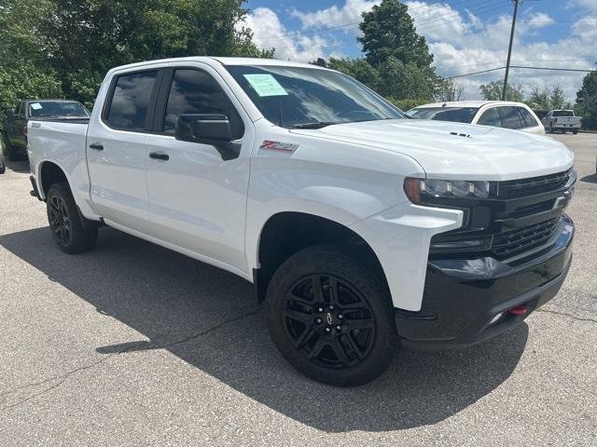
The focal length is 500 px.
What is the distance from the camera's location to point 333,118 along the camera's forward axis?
3.44 meters

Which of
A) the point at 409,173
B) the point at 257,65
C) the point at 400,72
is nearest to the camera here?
the point at 409,173

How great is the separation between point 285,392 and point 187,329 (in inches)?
43.8

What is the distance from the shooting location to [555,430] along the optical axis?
255 cm

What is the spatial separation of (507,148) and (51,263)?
4557 mm

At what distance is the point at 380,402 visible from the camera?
2.81 metres

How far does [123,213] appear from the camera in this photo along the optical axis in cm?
433

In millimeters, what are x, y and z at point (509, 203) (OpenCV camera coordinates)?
(1027, -97, 2439)

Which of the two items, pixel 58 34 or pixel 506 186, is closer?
pixel 506 186

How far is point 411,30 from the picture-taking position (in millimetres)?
55000

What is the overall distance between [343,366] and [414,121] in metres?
1.88

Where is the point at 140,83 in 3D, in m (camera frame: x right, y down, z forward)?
(-1.33, -1.18, 4.23)

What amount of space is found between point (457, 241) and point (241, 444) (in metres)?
1.45

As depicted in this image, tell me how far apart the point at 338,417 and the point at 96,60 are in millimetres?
18490

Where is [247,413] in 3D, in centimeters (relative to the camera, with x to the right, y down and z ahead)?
(-28, 103, 273)

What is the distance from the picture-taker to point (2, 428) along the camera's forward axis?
2.62 m

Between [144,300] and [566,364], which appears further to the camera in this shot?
[144,300]

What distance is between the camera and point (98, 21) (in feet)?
59.3

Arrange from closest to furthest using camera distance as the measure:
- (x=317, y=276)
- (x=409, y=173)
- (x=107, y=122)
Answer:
(x=409, y=173), (x=317, y=276), (x=107, y=122)

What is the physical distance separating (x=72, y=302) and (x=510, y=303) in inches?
135

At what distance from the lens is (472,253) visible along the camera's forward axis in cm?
242

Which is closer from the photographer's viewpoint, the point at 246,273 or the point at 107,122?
the point at 246,273

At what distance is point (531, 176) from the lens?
8.38ft
